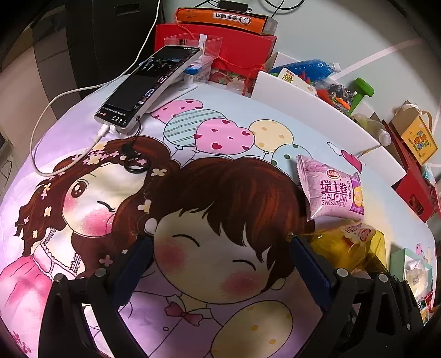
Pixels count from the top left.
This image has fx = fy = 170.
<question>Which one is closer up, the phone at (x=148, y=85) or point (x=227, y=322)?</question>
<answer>point (x=227, y=322)</answer>
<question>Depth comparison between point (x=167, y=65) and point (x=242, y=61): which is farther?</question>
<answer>point (x=242, y=61)</answer>
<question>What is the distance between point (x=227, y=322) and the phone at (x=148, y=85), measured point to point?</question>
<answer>about 25.0 cm</answer>
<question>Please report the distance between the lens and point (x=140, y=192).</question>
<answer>about 12.9 cm</answer>
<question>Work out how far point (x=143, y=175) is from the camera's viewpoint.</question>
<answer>about 13.9 cm</answer>
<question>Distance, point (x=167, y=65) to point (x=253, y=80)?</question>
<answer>about 17.3 cm</answer>
